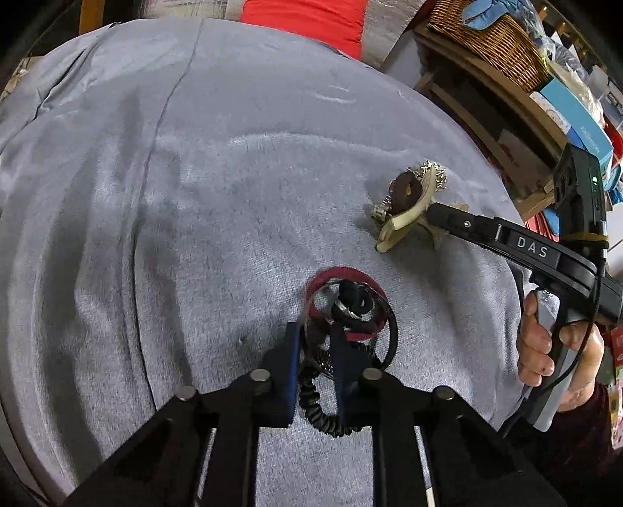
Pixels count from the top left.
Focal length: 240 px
the camera and the surface at (x=328, y=353) more than 0.2 m apart? no
Which is farther from the spot the photo was taken from, the surface at (x=298, y=289) or the surface at (x=248, y=336)? the surface at (x=298, y=289)
The surface at (x=482, y=97) vs the surface at (x=402, y=119): how much deeper into the scene is the first? (in m) about 0.295 m
